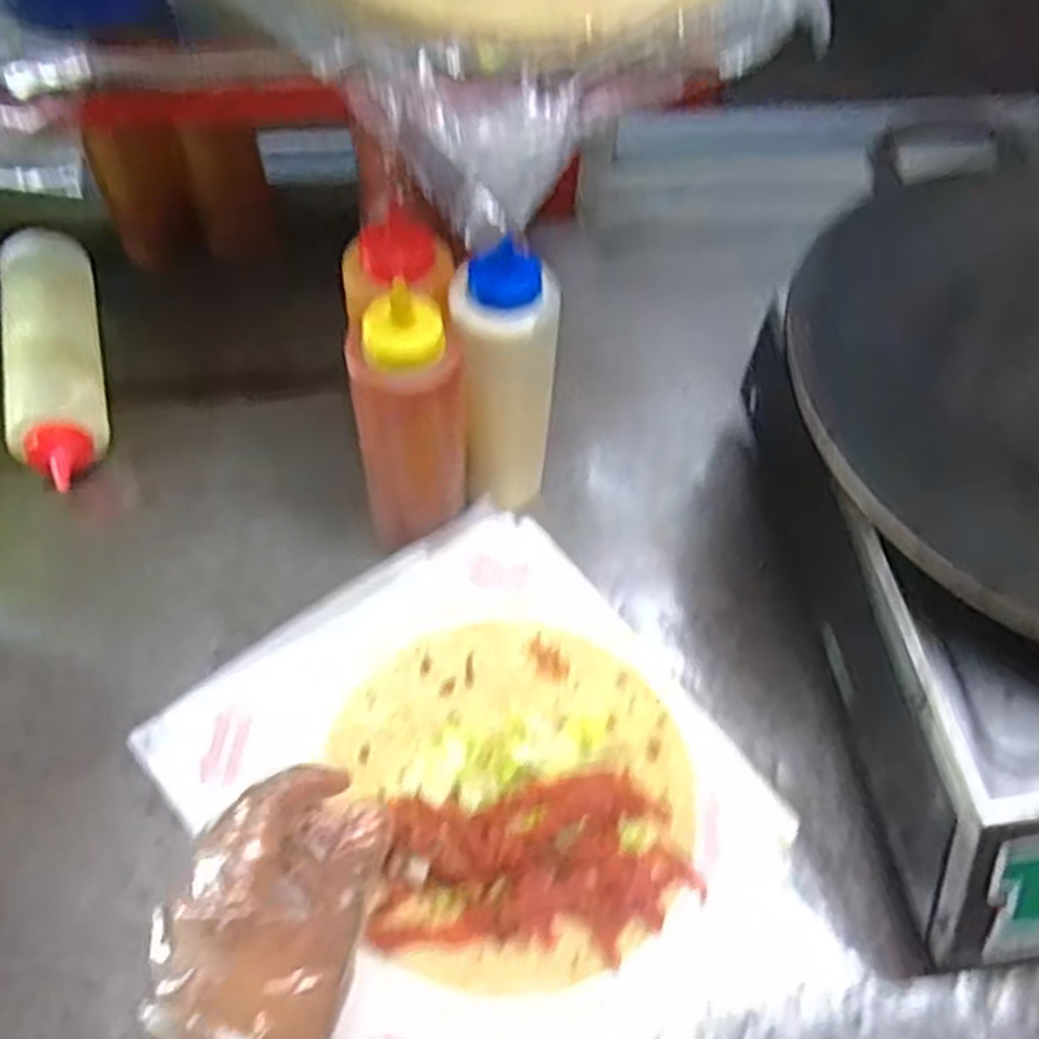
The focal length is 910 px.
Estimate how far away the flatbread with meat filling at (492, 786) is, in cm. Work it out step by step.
Edge pixels: (326, 759), (690, 759)
True size ≈ 19.9 cm
Size in pixels = 690 − 326 = 364 px
Depth = focal length × true size / size in pixels = 910 × 19.9 / 364 = 49.8 cm
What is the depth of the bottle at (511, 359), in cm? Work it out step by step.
Edge pixels: (509, 239), (509, 510)
True size ≈ 15.9 cm
Size in pixels = 510 − 239 = 271 px
Depth = focal length × true size / size in pixels = 910 × 15.9 / 271 = 53.4 cm
